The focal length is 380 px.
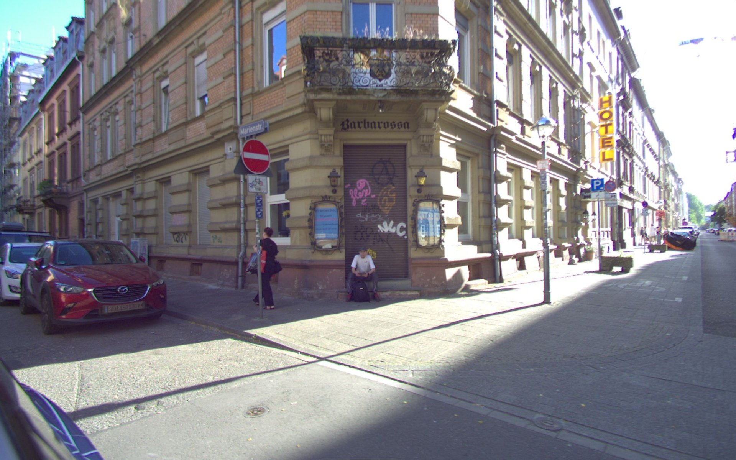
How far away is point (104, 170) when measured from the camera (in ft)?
61.4

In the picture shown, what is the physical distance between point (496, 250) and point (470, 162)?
2.48m

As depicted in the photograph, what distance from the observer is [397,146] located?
29.7ft

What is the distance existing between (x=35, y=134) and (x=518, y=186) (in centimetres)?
3721

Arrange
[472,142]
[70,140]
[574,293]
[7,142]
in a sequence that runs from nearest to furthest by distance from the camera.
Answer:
[574,293], [472,142], [70,140], [7,142]

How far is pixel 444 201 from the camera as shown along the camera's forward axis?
28.6 feet

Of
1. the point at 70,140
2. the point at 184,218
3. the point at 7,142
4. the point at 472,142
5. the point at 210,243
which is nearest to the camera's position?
the point at 472,142

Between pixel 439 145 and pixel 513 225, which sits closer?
pixel 439 145

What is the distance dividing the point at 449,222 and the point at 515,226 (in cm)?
494

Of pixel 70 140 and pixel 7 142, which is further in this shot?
pixel 7 142

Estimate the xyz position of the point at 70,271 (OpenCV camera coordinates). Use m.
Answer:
(-4.67, 0.67, 6.12)

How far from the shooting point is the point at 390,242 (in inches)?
350

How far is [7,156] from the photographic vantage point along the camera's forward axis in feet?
139

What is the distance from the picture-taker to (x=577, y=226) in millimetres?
17879

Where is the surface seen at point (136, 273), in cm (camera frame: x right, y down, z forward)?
(-389, 75, 659)

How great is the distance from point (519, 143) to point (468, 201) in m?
3.16

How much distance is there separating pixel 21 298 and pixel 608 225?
28411 mm

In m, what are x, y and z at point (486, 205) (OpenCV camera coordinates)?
(3.46, -0.64, 10.66)

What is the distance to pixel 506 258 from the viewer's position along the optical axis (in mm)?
10867

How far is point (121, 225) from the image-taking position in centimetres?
1898

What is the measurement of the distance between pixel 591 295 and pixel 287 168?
7978 mm

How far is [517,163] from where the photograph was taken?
12.4m

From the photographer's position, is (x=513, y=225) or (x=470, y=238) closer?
(x=470, y=238)
